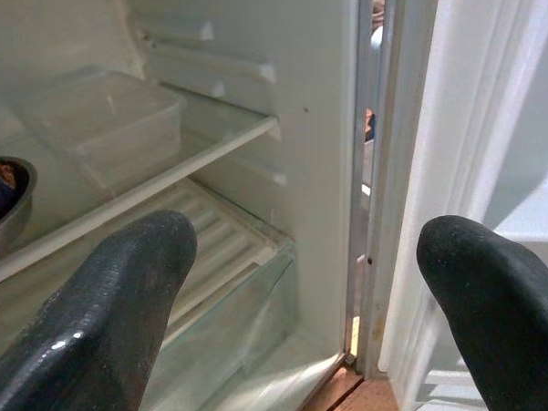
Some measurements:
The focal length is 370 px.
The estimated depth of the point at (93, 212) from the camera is 289 mm.
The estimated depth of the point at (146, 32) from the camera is 466 mm.
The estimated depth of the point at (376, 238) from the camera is 385 mm.
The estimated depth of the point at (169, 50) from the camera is 452 mm.
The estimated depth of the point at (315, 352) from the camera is 593 mm.
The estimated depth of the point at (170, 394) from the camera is 445 mm.
